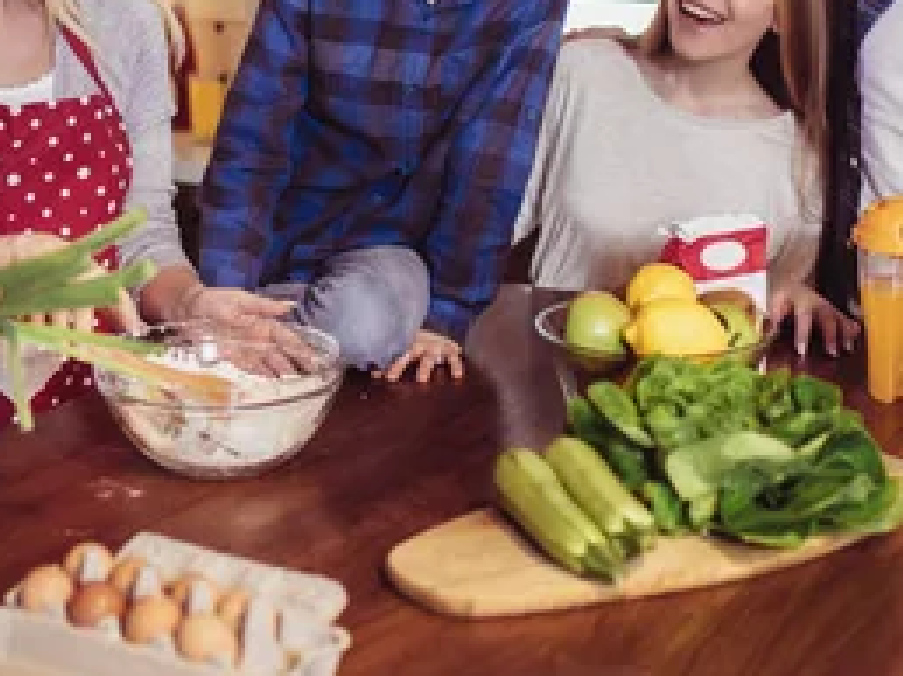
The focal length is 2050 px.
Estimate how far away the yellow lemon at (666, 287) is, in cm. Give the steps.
Edges: (624, 293), (694, 279)
True span ~ 7.2 cm
Span in the image = sqrt((694 - 624)**2 + (293 - 279)**2) = 71 px
Distance = focal length * true span / span in the image = 2050 * 7.2 / 71 = 207.9 cm
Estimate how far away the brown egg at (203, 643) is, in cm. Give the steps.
Edges: (175, 640), (237, 640)
True span ~ 4.5 cm
Span in the image = 237 - 175 = 62 px
Distance = focal length * true span / span in the image = 2050 * 4.5 / 62 = 148.8 cm
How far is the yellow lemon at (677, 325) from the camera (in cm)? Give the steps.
Edges: (626, 332), (729, 335)
True span ~ 10.0 cm
Span in the image = sqrt((729 - 626)**2 + (335 - 332)**2) = 103 px
Distance = focal length * true span / span in the image = 2050 * 10.0 / 103 = 199.0 cm
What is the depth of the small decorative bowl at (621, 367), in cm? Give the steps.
Edges: (533, 315), (765, 364)
True span ~ 23.8 cm
Span in the image = sqrt((765 - 533)**2 + (364 - 315)**2) = 237 px
Distance = focal length * true span / span in the image = 2050 * 23.8 / 237 = 205.9 cm
